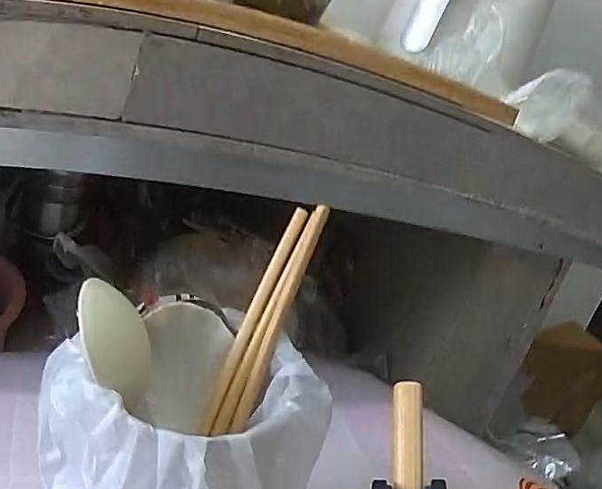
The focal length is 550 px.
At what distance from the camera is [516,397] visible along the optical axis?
2.463 feet

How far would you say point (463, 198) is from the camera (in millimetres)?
439

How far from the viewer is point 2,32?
280 mm

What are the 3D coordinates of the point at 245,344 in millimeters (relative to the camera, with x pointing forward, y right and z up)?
(270, -28, -49)

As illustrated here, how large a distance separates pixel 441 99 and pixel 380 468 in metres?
0.317

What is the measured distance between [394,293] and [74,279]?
0.408 m

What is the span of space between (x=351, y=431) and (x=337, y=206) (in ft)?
0.684

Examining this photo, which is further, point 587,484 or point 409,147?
point 587,484

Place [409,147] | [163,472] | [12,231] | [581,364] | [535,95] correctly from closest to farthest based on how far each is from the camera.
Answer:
[163,472]
[409,147]
[535,95]
[12,231]
[581,364]

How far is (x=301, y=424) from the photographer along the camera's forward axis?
0.748 ft

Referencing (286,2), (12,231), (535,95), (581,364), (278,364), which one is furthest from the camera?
(581,364)

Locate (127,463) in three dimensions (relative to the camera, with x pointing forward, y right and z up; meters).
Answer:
(0.190, -0.069, -0.079)

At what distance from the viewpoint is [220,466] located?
19.8 cm

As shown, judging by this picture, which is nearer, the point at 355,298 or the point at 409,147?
the point at 409,147

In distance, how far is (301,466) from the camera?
0.769 ft

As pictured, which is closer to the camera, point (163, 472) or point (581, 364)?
point (163, 472)

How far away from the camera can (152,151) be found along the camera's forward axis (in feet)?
1.258

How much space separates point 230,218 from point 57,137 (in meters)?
0.326

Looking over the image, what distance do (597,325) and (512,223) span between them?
2.769 meters

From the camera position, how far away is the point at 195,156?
15.55 inches

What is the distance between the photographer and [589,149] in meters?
0.629

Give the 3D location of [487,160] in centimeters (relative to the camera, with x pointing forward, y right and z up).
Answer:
(43.2, 15.0, 7.3)

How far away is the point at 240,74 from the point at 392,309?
0.435 m
